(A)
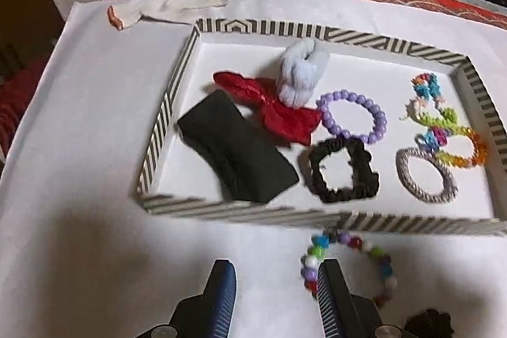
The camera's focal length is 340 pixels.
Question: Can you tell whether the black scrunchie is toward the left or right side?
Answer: right

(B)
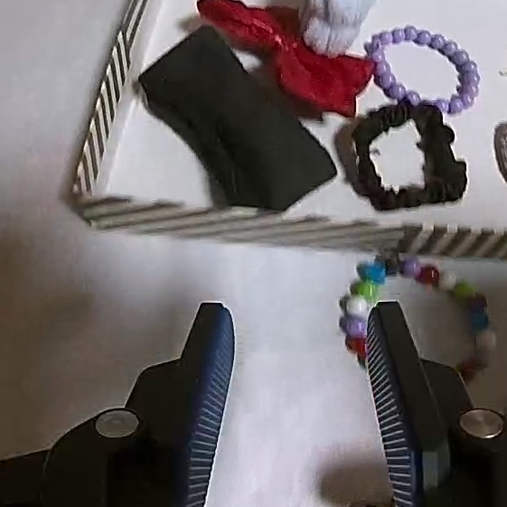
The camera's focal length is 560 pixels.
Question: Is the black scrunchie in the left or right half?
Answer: right

